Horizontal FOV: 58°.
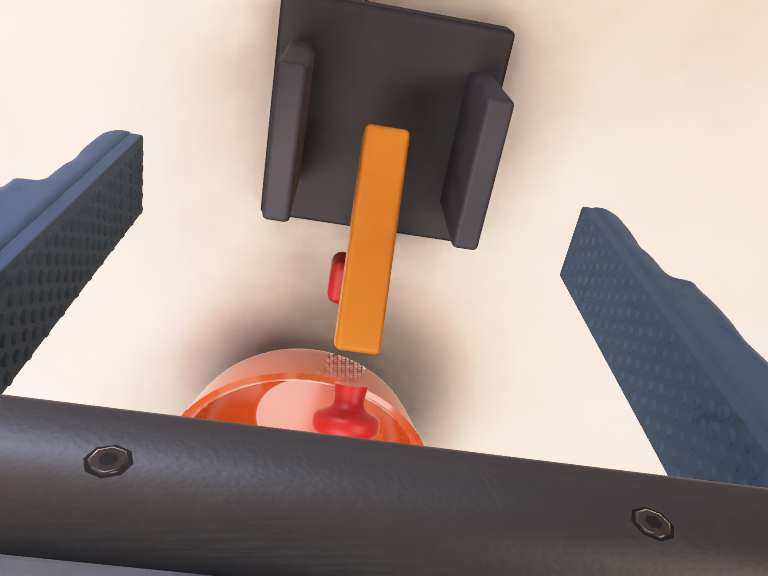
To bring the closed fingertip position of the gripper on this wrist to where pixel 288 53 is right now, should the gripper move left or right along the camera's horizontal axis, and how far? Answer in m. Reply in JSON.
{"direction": "left", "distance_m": 0.026}

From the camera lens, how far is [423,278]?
330 millimetres

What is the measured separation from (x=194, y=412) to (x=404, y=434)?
102 mm

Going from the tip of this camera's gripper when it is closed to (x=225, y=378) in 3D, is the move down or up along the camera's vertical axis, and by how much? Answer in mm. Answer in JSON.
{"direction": "down", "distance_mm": 63}

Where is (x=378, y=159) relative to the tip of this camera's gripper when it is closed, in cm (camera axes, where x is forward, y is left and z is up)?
(3.4, -0.4, 2.1)

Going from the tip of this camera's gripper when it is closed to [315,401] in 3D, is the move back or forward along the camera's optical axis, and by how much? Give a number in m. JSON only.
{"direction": "forward", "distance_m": 0.147}

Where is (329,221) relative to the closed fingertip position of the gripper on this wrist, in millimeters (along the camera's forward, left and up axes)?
(91, 17, 5)

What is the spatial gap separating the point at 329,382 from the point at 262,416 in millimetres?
84

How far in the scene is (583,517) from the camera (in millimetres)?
75

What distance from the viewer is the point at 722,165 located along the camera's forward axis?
308 millimetres

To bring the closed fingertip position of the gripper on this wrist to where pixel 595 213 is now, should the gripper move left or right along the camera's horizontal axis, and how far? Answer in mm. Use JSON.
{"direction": "right", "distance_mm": 68}

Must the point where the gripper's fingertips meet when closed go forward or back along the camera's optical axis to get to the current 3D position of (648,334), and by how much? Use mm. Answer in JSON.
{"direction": "back", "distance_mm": 52}

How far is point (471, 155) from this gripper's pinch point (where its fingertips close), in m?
0.056

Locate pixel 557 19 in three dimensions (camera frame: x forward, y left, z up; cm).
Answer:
(27.7, -7.0, 10.8)

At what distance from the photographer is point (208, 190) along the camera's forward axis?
0.307 m

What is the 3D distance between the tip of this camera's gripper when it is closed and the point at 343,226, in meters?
0.110

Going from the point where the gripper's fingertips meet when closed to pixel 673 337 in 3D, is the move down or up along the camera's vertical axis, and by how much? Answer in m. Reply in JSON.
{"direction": "down", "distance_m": 0.034}

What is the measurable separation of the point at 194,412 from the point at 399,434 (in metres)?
0.103

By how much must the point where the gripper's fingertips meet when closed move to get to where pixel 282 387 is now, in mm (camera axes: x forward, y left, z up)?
(142, 45, -74)

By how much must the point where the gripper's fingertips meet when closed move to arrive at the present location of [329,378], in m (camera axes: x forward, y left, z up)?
(0.082, 0.017, -0.062)
